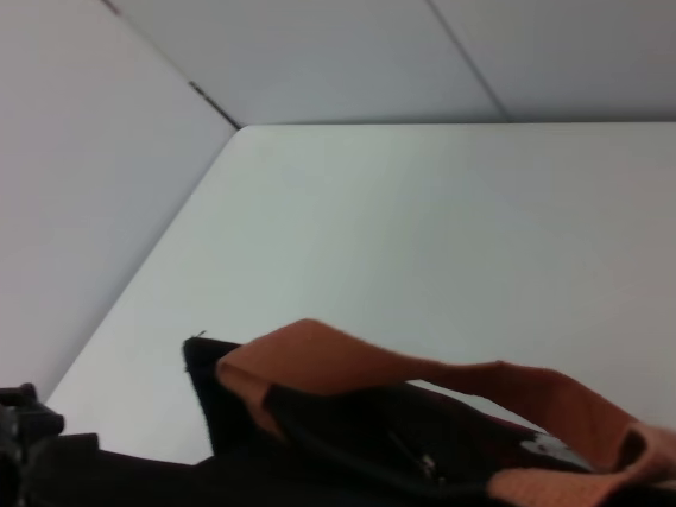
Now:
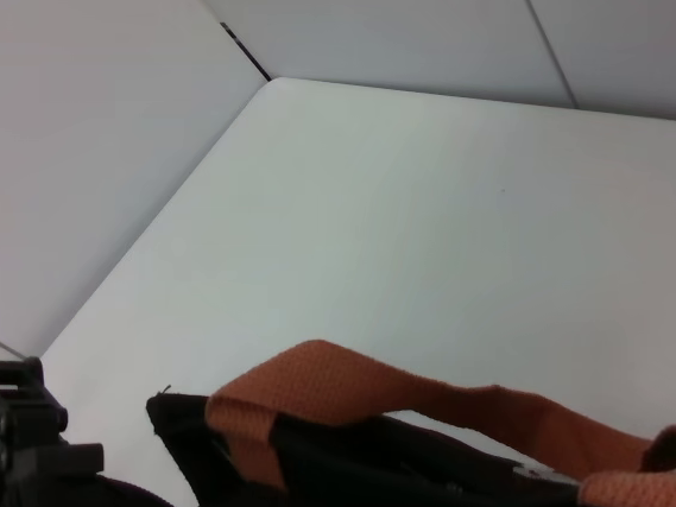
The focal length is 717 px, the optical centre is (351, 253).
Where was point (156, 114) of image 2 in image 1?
[133, 170]
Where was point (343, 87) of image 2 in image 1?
[305, 127]
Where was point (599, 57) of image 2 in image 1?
[515, 72]
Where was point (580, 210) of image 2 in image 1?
[515, 212]
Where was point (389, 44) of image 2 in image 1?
[336, 82]
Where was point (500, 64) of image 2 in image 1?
[435, 89]
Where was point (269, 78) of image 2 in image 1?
[238, 128]
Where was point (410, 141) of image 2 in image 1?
[366, 169]
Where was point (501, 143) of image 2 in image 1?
[445, 160]
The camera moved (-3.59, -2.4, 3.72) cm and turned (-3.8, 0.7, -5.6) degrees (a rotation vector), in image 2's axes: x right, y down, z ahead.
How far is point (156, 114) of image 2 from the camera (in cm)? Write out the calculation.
Match in image 1: (133, 170)
Lens distortion: small
With the camera's turn undone = (133, 170) rotated by (3.8, -0.7, 5.6) degrees = (133, 99)
Shift in x = 133 - 156 = -23 px
Pixels from centre = 133 - 351 = -218 px
Depth = (focal length * move right - pixels from centre * move ahead) / shift = (717 * (-3.59) - (-218) * 3.72) / (-23) = (-2574.03 - (-810.96)) / (-23) = -1763.07 / (-23) = 76.7 cm
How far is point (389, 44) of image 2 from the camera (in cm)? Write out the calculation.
Match in image 1: (336, 82)
Lens distortion: small
With the camera's turn undone = (336, 82) rotated by (3.8, -0.7, 5.6) degrees = (346, 30)
Shift in x = 346 - 389 = -43 px
Pixels from centre = 346 - 351 = -5 px
Depth = (focal length * move right - pixels from centre * move ahead) / shift = (717 * (-3.59) - (-5) * 3.72) / (-43) = (-2574.03 - (-18.6)) / (-43) = -2555.43 / (-43) = 59.4 cm
